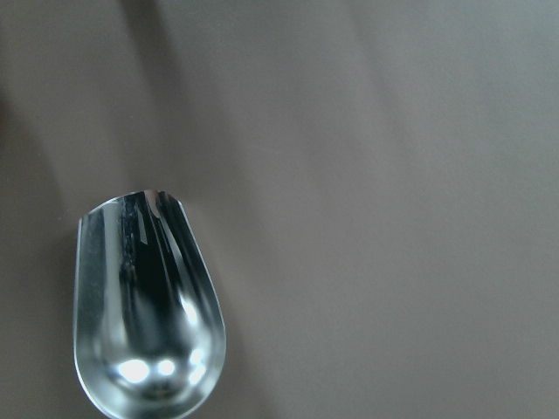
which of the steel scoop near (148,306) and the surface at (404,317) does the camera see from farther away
the surface at (404,317)
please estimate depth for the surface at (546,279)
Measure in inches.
about 11.9 in
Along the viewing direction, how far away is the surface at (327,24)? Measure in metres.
about 0.292 m
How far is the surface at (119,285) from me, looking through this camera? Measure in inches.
about 10.3 in
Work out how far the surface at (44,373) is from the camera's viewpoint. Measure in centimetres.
about 30.3 cm
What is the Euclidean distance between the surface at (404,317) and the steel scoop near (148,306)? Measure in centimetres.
about 18.4 cm
